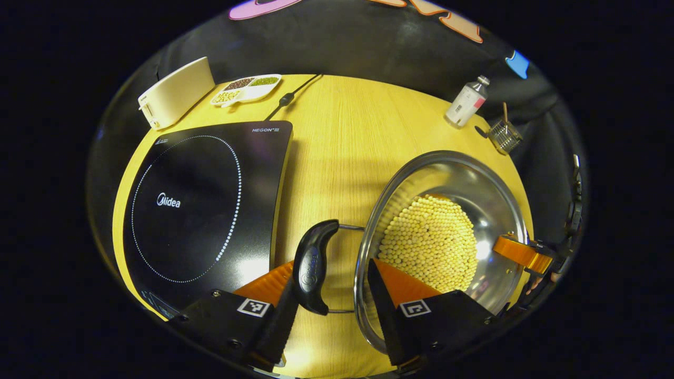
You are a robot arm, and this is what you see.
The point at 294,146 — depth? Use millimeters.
220 mm
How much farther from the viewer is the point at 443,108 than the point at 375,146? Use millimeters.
102 mm
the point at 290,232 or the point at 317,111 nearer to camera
the point at 290,232
